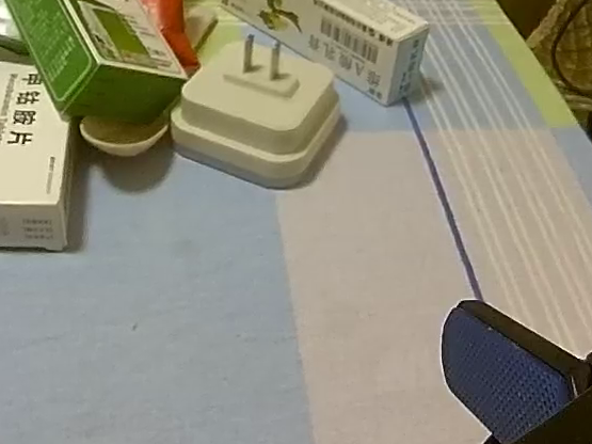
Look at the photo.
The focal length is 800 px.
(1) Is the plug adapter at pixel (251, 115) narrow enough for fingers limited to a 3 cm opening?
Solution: No.
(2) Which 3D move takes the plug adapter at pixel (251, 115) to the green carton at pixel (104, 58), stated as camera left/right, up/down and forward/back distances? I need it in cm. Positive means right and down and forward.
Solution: [-6.1, -2.3, -1.2]
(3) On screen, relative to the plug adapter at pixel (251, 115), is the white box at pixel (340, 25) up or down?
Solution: up
